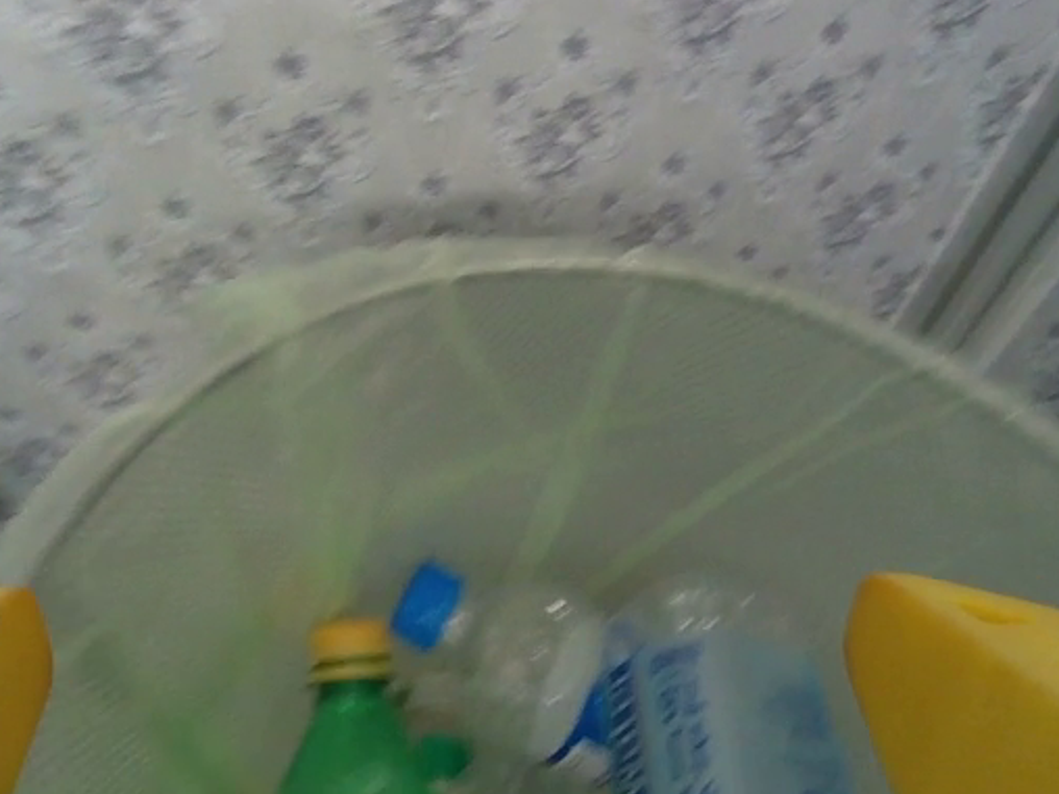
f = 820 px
### Would 'it's to the right of the blue-capped bottle at (522, 644)' be a correct hint for locating the green bottle at (355, 765) in this photo?
no

### If the blue-capped bottle at (522, 644) were knocked directly away from the green bottle at (355, 765), would it slide toward the left or right edge of the picture?
right

